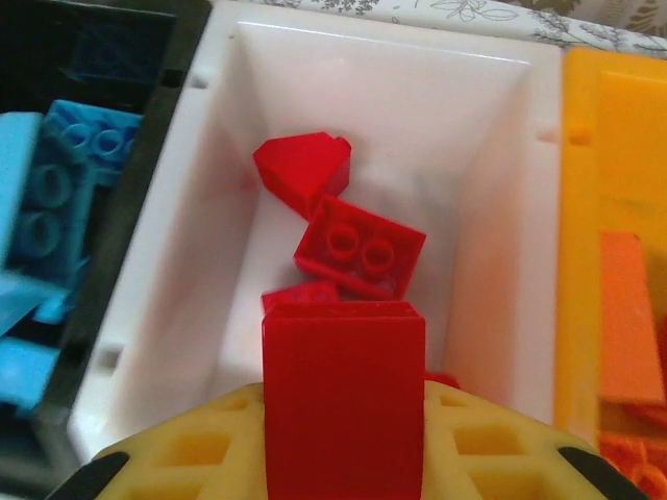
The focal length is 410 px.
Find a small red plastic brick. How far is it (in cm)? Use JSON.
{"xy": [302, 169], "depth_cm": 17.6}
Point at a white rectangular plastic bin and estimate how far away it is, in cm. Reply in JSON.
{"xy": [448, 117], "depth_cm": 16.8}
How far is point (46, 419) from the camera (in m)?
0.105
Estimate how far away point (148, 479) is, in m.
0.056
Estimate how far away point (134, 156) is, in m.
0.127
